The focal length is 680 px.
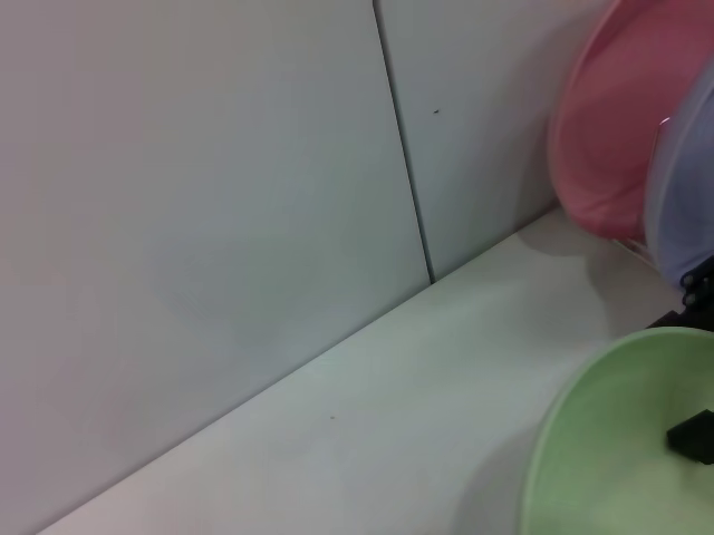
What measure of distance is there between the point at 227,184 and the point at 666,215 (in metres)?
0.245

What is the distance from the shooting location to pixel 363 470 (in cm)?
42.1

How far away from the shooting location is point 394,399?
0.451 metres

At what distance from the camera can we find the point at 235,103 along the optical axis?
354mm

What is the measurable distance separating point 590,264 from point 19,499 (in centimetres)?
40.8

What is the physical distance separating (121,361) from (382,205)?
191 millimetres

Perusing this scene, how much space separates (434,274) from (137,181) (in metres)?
0.247

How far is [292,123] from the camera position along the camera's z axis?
37.9 cm

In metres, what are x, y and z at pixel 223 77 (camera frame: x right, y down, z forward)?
(-0.063, -0.097, 0.343)

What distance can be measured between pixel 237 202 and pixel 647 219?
0.230 m

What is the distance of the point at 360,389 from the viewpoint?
463 millimetres

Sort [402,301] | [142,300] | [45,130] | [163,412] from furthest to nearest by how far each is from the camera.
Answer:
1. [402,301]
2. [163,412]
3. [142,300]
4. [45,130]

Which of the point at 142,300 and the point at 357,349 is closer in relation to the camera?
the point at 142,300

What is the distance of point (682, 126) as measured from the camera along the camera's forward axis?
0.356 meters

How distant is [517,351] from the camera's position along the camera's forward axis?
1.487 feet

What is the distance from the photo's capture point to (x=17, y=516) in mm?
428

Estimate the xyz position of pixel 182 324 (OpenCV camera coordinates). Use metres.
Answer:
(-0.102, 0.033, 0.415)

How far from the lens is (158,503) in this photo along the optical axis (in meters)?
0.440

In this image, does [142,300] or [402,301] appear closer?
[142,300]

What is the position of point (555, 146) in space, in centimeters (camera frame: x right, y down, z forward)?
(12.9, -7.8, 43.0)

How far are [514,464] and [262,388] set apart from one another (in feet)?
0.595

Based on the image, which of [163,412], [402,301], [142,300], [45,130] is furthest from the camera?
[402,301]

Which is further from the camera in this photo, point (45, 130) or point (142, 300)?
point (142, 300)
